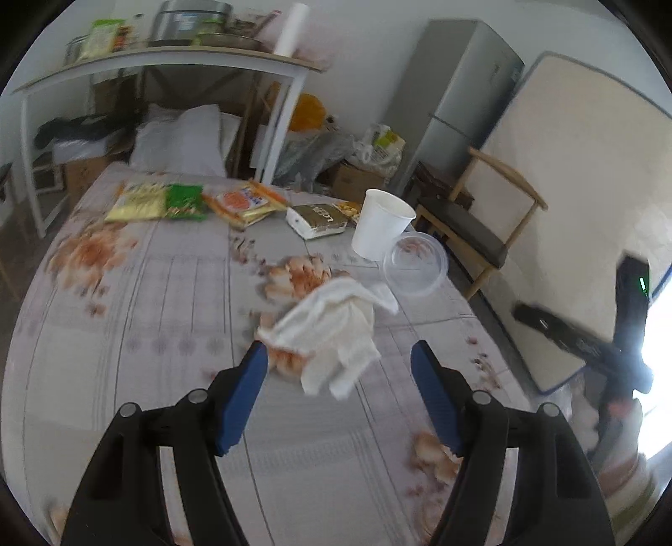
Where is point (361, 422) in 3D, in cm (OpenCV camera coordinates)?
(2.1, 11.5, 19.0)

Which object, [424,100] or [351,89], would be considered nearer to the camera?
[424,100]

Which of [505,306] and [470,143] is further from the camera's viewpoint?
[470,143]

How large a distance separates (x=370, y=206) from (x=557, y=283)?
126.9 centimetres

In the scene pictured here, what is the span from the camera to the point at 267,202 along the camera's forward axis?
1.142 feet

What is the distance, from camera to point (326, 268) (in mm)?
318

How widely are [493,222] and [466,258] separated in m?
0.30

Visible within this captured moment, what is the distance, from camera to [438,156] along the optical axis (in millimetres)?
1544

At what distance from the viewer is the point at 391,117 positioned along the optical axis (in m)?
1.70

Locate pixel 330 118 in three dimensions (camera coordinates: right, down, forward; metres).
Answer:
(-0.044, -1.232, 1.654)

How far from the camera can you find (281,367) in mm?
204

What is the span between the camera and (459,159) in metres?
1.58

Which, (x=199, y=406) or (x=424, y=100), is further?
(x=424, y=100)

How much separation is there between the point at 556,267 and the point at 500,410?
1417 mm

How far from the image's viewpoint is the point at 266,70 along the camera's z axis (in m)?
0.52

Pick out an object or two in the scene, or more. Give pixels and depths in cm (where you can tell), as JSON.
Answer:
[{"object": "small box", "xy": [319, 219], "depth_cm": 34.3}, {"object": "crumpled white tissue", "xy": [332, 324], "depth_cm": 21.5}, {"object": "clear plastic bowl", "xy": [415, 266]}, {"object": "white paper cup", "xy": [382, 229], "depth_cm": 33.0}, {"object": "flowered tabletop", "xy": [139, 336], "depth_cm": 16.7}]

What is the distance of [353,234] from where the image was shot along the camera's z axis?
40.0 centimetres

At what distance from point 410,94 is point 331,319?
6.474ft
